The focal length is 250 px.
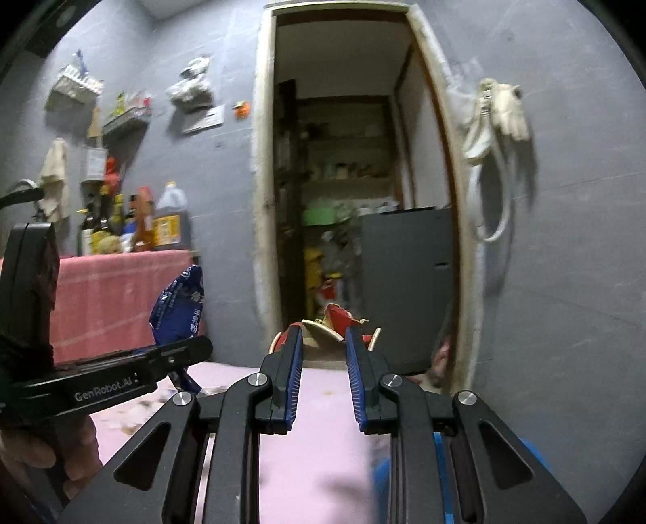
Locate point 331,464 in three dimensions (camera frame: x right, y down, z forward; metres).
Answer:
(0.011, 0.200, 0.196)

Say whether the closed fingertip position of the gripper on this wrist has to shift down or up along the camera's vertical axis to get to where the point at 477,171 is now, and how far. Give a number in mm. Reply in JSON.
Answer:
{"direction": "up", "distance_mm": 325}

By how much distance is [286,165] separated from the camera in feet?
5.104

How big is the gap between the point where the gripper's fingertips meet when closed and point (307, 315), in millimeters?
1591

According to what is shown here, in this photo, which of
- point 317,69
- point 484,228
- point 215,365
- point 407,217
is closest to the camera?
point 215,365

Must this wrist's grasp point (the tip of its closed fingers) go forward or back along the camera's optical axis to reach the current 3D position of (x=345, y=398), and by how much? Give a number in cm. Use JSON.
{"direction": "forward", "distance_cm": 19.4}

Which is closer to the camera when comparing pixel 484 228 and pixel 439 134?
pixel 484 228

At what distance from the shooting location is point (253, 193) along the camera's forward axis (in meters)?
0.757

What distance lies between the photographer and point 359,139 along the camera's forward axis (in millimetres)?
1927

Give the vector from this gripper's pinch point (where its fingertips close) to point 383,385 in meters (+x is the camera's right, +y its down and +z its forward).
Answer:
(0.019, 0.002, -0.056)

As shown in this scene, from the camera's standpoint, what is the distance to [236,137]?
738mm

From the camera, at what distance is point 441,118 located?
29.70 inches

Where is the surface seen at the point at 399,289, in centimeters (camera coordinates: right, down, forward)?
(36.9, 9.6, 111.6)

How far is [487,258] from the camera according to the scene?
28.15 inches

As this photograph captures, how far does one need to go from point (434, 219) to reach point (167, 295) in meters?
1.177

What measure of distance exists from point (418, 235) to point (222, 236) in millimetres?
851

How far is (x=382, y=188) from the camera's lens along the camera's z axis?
195.7 cm

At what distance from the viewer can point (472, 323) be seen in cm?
74.9

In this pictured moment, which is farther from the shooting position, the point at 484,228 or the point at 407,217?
the point at 407,217

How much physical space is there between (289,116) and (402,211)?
1111 millimetres

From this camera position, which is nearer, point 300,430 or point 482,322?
point 300,430

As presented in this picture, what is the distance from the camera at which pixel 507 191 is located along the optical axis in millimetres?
583

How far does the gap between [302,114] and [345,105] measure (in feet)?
1.313

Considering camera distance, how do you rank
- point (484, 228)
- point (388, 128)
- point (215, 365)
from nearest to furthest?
1. point (215, 365)
2. point (484, 228)
3. point (388, 128)

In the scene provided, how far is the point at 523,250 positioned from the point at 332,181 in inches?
64.60

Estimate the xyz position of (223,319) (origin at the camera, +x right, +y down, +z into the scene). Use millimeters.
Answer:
(-332, 172, 795)

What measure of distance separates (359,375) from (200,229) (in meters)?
0.827
